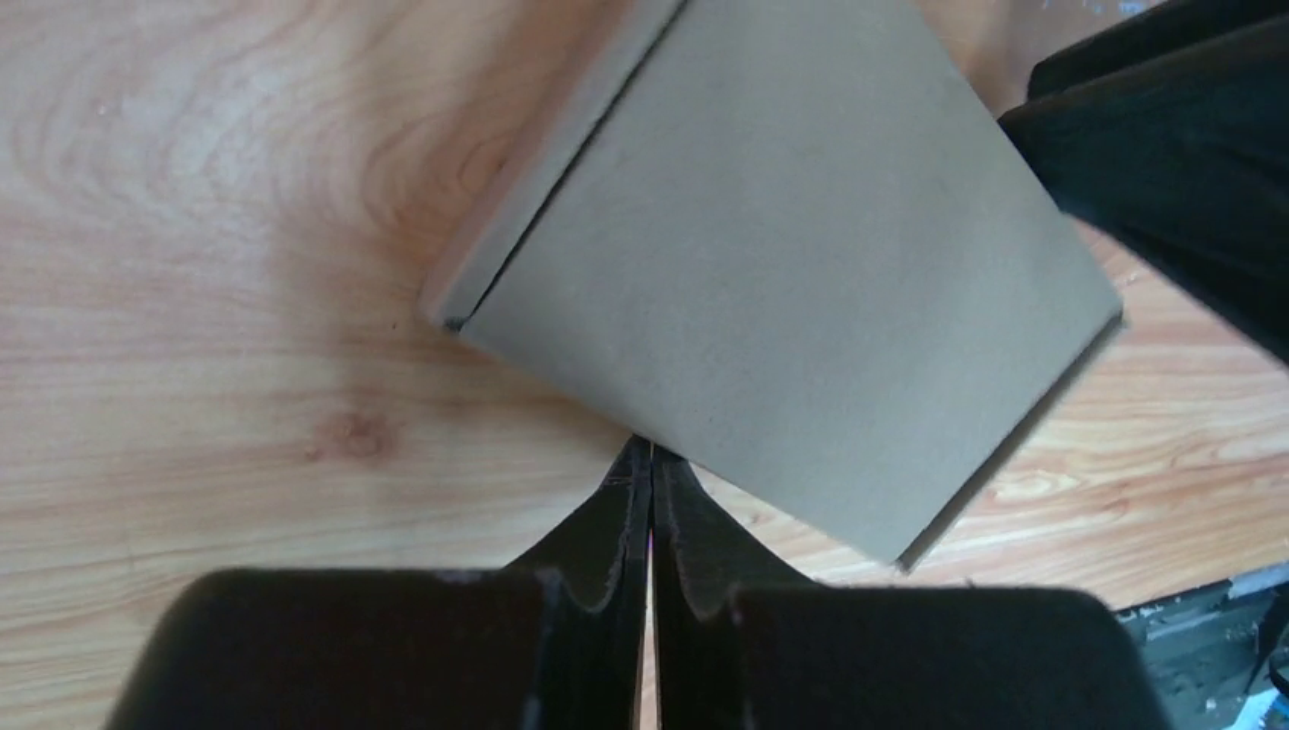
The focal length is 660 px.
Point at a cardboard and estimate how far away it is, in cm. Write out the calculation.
Pixel: (771, 257)
Edges: (672, 449), (943, 52)
Apparent size = sqrt((943 - 672)**2 + (449 - 52)**2) = 481 px
Physical size ~ 8.2 cm
Distance from the camera = focal length * physical size / apparent size = 660 * 8.2 / 481 = 11.3 cm
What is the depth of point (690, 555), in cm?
8.3
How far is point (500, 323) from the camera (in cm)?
10.3
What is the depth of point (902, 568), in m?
0.16
